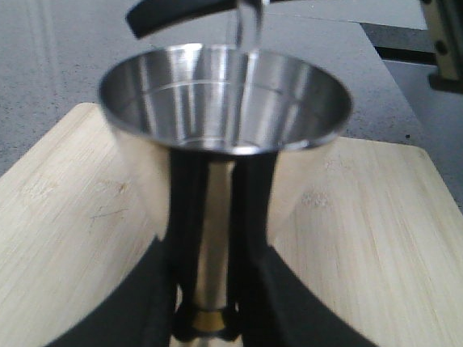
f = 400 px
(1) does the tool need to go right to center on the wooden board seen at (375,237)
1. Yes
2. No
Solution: 1
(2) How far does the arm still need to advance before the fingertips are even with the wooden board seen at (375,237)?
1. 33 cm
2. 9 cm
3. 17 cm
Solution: 2
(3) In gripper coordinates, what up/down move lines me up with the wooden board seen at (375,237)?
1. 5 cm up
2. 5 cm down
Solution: 2
